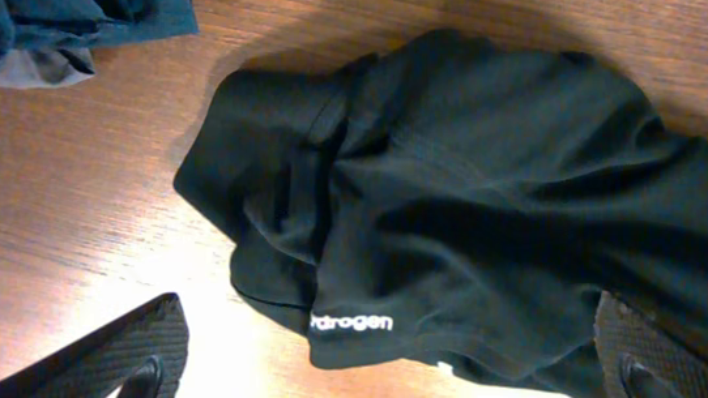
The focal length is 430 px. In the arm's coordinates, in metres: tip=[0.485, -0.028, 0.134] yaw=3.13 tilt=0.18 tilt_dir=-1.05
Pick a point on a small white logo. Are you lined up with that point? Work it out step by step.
Small white logo: pixel (362, 321)
Spot straight below the gripper: (415, 168)
Error right in the image ≈ -0.025 m
Error up in the image ≈ -0.079 m
Image right, in the arm's axes = (cos(yaw), sin(yaw)) = (cos(3.13), sin(3.13)) = (-1.000, 0.012)
Image up, in the arm's axes = (-sin(yaw), cos(yaw)) = (-0.012, -1.000)
Move = error right * image right + error up * image up = -0.025 * (-1.000, 0.012) + (-0.079) * (-0.012, -1.000) = (0.026, 0.079) m
Goal = tip + move = (0.485, -0.028) + (0.026, 0.079) = (0.511, 0.051) m
Length of the move = sqrt(0.026^2 + 0.079^2) = 0.083 m
Lined up (within 0.02 m)? 0.083 >= 0.02, so no
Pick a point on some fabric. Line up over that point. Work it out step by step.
Fabric: pixel (450, 187)
Spot straight below the gripper: (415, 168)
Error right in the image ≈ 0.017 m
Error up in the image ≈ -0.012 m
Image right, in the arm's axes = (cos(yaw), sin(yaw)) = (cos(3.13), sin(3.13)) = (-1.000, 0.012)
Image up, in the arm's axes = (-sin(yaw), cos(yaw)) = (-0.012, -1.000)
Move = error right * image right + error up * image up = 0.017 * (-1.000, 0.012) + (-0.012) * (-0.012, -1.000) = (-0.017, 0.012) m
Goal = tip + move = (0.485, -0.028) + (-0.017, 0.012) = (0.468, -0.016) m
Length of the move = sqrt((-0.017)^2 + 0.012^2) = 0.021 m
Lined up to begin with (within 0.02 m)? 0.021 >= 0.02, so no
